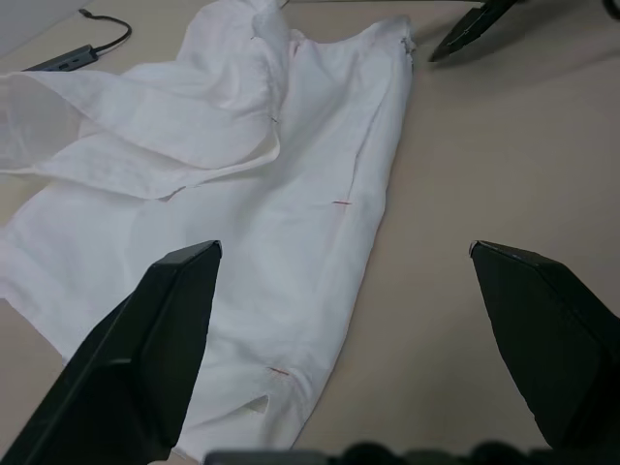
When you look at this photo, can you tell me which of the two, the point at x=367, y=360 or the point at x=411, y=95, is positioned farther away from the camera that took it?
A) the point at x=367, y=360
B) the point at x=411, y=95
B

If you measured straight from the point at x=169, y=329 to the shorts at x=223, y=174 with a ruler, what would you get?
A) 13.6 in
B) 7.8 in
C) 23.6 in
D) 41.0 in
B

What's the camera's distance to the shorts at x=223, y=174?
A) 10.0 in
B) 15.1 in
A

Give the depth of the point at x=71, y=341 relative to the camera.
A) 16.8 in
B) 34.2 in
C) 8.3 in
C

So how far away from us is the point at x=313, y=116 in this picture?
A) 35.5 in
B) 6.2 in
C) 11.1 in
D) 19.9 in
C

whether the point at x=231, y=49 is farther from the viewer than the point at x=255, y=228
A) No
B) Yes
B

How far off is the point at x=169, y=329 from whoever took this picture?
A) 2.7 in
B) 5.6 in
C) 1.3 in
A

